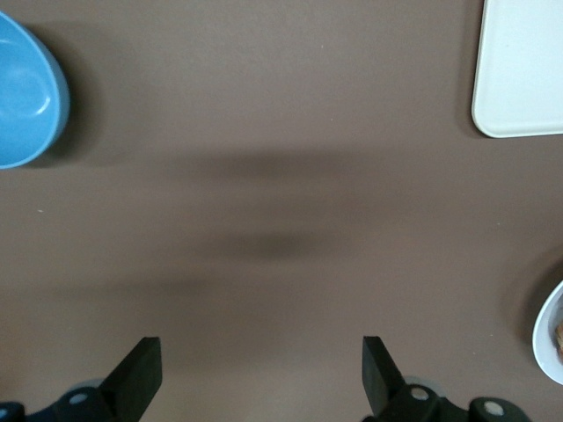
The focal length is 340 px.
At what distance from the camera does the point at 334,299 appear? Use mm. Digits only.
425

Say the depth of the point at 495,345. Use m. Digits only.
0.465

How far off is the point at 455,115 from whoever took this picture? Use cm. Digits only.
36.0

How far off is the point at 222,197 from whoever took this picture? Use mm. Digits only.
375

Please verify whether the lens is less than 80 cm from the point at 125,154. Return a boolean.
True

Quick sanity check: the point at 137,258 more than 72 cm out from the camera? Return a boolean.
False

